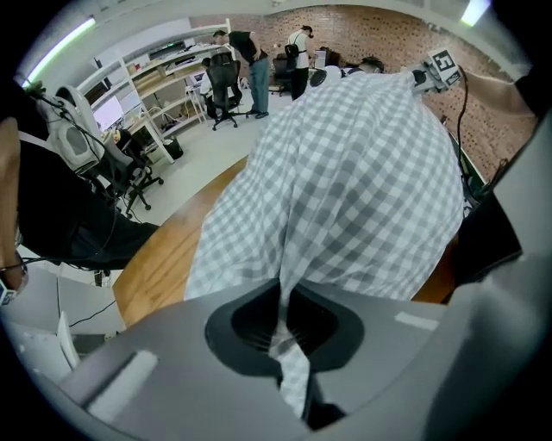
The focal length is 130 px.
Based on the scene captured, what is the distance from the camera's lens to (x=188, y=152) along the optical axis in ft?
5.549

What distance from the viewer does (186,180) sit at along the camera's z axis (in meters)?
1.400

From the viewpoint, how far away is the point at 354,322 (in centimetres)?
4.9

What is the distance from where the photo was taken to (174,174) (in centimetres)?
145.1

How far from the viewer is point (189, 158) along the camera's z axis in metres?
1.615
